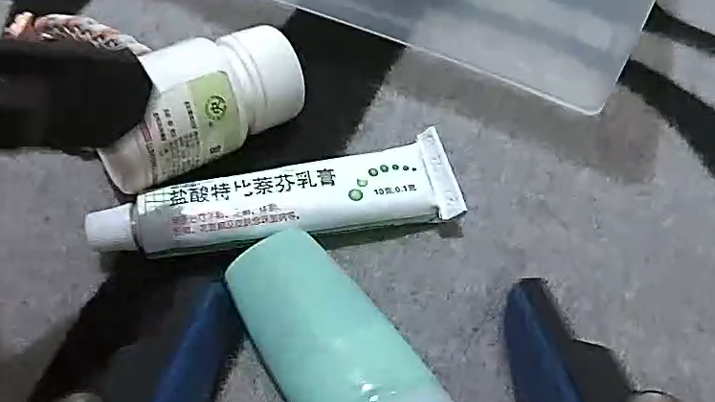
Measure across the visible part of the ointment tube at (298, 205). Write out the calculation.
Actual size ≈ 8.2 cm
Edge pixels: (99, 249), (452, 172)
Apparent size = √((452 - 99)² + (249 - 172)²) = 361 px
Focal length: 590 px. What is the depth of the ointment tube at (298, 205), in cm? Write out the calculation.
Distance from the camera = focal length × actual size / apparent size = 590 × 8.2 / 361 = 13.4 cm
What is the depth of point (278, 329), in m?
0.106
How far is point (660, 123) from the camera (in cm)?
15.3
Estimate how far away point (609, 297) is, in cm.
12.2
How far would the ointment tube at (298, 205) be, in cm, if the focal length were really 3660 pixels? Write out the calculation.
Distance from the camera = focal length × actual size / apparent size = 3660 × 8.2 / 361 = 83.1 cm
